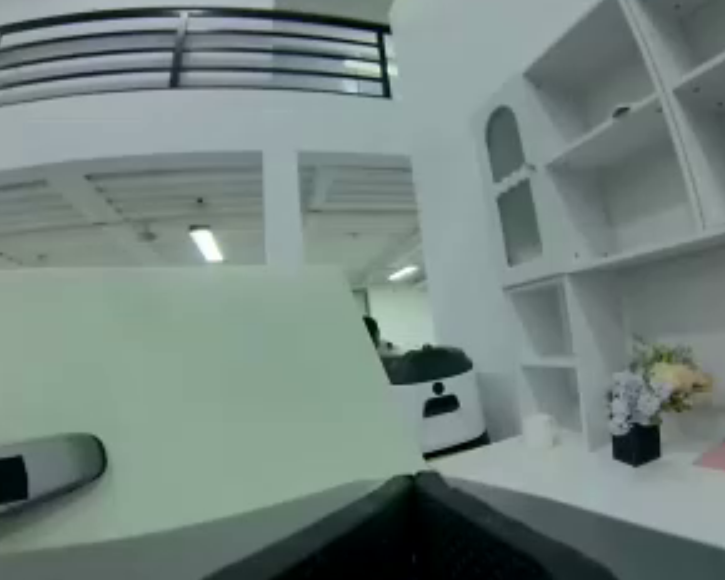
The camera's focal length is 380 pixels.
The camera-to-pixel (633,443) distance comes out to 2.2ft.
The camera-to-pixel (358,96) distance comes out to 7.8ft.
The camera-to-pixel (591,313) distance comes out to 3.0ft.
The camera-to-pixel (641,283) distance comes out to 3.0ft.
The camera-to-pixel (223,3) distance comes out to 8.5ft.
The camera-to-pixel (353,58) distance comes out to 8.6ft.
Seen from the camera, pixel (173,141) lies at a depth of 6.8ft.
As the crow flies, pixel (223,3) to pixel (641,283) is 11.4ft.
